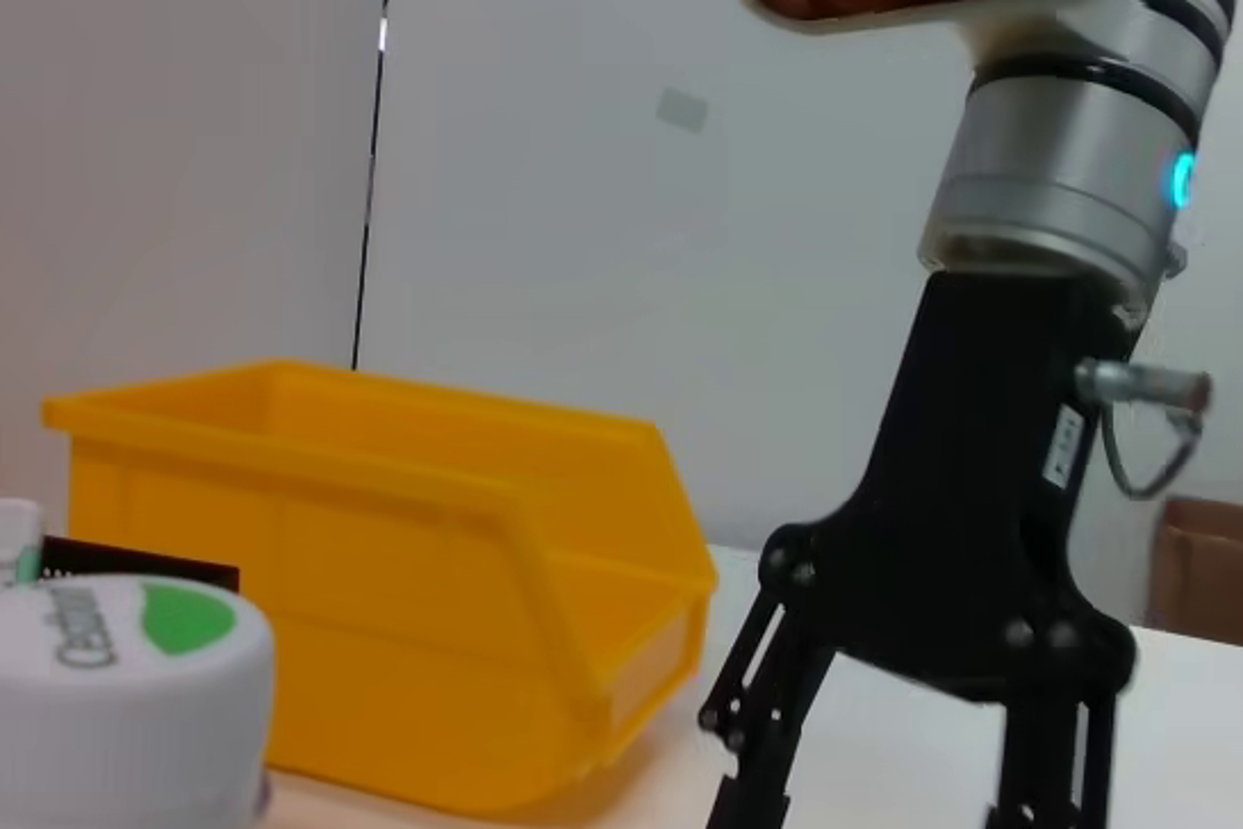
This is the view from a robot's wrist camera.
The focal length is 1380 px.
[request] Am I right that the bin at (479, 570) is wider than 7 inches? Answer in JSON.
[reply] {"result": true}
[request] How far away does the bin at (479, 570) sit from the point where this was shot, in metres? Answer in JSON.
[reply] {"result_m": 0.454}
